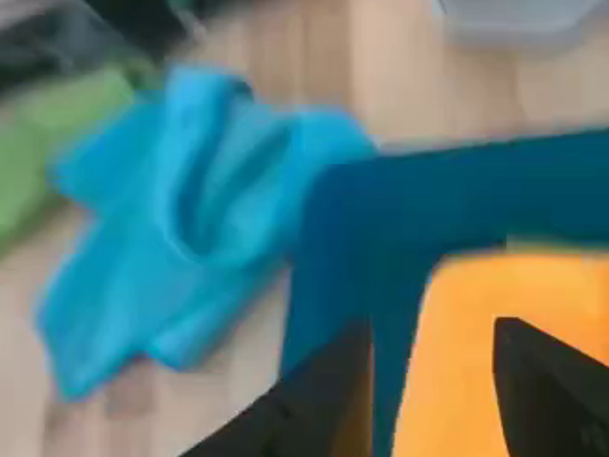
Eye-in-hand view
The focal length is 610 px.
<question>Estimate the real-world distance between the point at column 475, row 400 and the sky-blue towel at column 179, row 222. Report lengths in cm. Digits only.</question>
<answer>19.1</answer>
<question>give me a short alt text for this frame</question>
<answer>Blurry wrist-camera view of a crumpled light blue cloth and flat dark blue and orange items on a wooden surface.</answer>
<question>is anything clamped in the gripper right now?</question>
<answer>Nothing is visibly clamped between the dark fingers, though the blur makes it hard to tell if they're touching the surface below.</answer>
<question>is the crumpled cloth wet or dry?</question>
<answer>Can't tell from this photo whether the cloth is wet or dry.</answer>
